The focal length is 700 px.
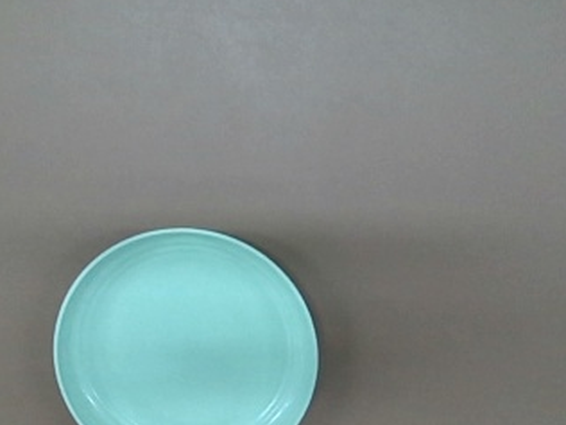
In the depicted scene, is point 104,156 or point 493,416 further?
point 493,416

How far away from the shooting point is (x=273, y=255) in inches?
20.63

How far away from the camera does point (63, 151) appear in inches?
20.06

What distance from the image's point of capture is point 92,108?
1.661 feet

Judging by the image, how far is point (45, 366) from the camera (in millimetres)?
531

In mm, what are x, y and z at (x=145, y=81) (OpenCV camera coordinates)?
(-99, -94, 505)

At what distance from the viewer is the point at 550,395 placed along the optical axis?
0.543 metres

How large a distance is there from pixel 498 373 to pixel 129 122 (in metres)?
0.339

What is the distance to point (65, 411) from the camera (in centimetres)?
53.6

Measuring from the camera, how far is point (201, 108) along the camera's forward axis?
0.509 meters

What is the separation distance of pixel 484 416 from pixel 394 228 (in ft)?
0.549

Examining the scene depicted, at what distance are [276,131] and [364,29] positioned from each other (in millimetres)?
93

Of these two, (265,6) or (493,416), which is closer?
(265,6)

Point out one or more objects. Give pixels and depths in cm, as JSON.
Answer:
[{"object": "green plate", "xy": [183, 352], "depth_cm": 52.7}]

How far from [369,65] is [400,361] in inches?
8.75

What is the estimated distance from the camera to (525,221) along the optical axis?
1.722 ft

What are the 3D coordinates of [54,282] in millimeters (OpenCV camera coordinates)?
(-176, 54, 522)
